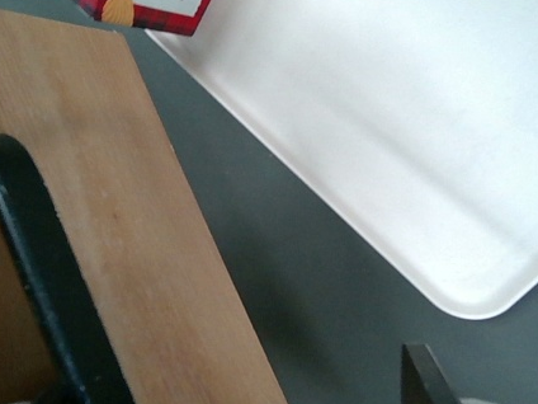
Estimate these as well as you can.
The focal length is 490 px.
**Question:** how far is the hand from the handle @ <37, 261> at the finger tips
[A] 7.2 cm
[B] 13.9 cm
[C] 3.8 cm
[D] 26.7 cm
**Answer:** A

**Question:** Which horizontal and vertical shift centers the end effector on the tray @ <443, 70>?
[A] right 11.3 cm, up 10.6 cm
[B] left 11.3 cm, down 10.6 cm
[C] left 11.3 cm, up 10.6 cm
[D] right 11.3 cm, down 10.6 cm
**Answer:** A

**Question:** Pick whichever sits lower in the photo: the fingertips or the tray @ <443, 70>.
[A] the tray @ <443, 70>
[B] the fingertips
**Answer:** B

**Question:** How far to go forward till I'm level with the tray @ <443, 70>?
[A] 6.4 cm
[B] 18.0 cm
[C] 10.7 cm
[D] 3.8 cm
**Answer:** B

